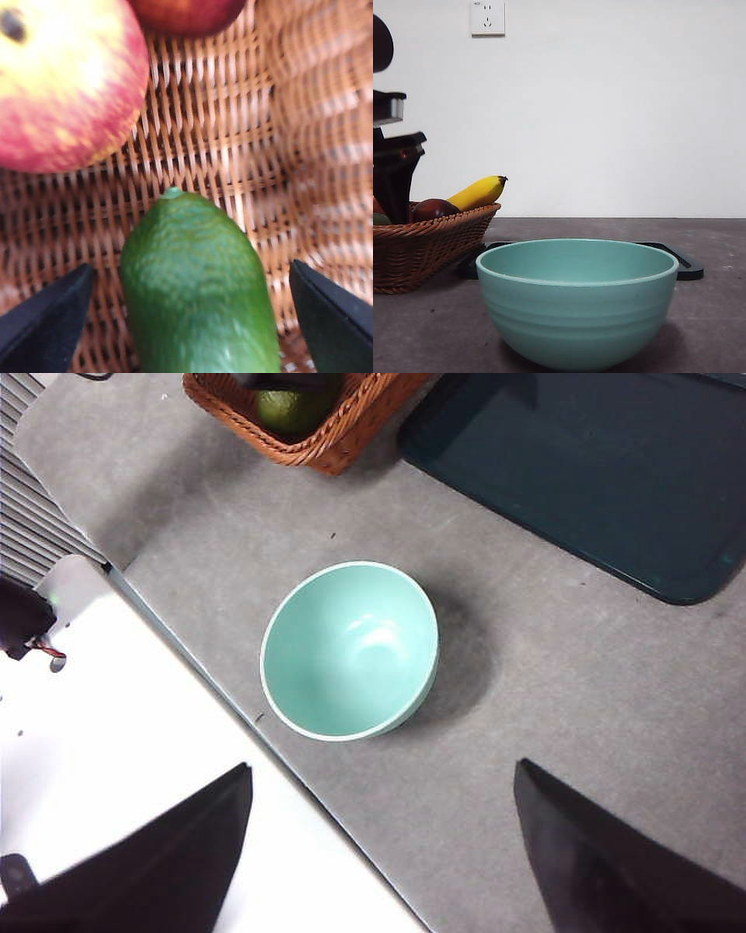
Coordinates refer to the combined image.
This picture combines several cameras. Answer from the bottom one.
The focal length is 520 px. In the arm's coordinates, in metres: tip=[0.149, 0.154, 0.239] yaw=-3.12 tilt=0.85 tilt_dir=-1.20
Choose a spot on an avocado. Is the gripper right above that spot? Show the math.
Avocado: pixel (290, 408)
Spot straight below the gripper: (515, 844)
Offset right in the picture ≈ -0.147 m
Offset up in the picture ≈ 0.344 m
Picture right, in the arm's axes = (cos(yaw), sin(yaw)) = (cos(-3.12), sin(-3.12)) = (-1.000, -0.022)
Picture up, in the arm's axes = (-sin(yaw), cos(yaw)) = (0.022, -1.000)
Move = offset right * picture right + offset up * picture up = -0.147 * (-1.000, -0.022) + 0.344 * (0.022, -1.000) = (0.155, -0.341) m
Goal = tip + move = (0.149, 0.154) + (0.155, -0.341) = (0.304, -0.187) m
Distance to move = sqrt(0.155^2 + (-0.341)^2) = 0.375 m
Lined up (within 0.02 m)? 0.375 >= 0.02, so no
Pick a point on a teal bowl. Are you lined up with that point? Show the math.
Teal bowl: pixel (350, 650)
Spot straight below the gripper: (515, 844)
Offset right in the picture ≈ -0.105 m
Offset up in the picture ≈ 0.134 m
Picture right, in the arm's axes = (cos(yaw), sin(yaw)) = (cos(-3.12), sin(-3.12)) = (-1.000, -0.022)
Picture up, in the arm's axes = (-sin(yaw), cos(yaw)) = (0.022, -1.000)
Move = offset right * picture right + offset up * picture up = -0.105 * (-1.000, -0.022) + 0.134 * (0.022, -1.000) = (0.108, -0.132) m
Goal = tip + move = (0.149, 0.154) + (0.108, -0.132) = (0.257, 0.022) m
Distance to move = sqrt(0.108^2 + (-0.132)^2) = 0.171 m
Lined up (within 0.02 m)? 0.171 >= 0.02, so no
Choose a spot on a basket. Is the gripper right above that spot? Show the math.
Basket: pixel (338, 426)
Spot straight below the gripper: (515, 844)
Offset right in the picture ≈ -0.091 m
Offset up in the picture ≈ 0.285 m
Picture right, in the arm's axes = (cos(yaw), sin(yaw)) = (cos(-3.12), sin(-3.12)) = (-1.000, -0.022)
Picture up, in the arm's axes = (-sin(yaw), cos(yaw)) = (0.022, -1.000)
Move = offset right * picture right + offset up * picture up = -0.091 * (-1.000, -0.022) + 0.285 * (0.022, -1.000) = (0.097, -0.283) m
Goal = tip + move = (0.149, 0.154) + (0.097, -0.283) = (0.246, -0.129) m
Distance to move = sqrt(0.097^2 + (-0.283)^2) = 0.299 m
Lined up (within 0.02 m)? 0.299 >= 0.02, so no
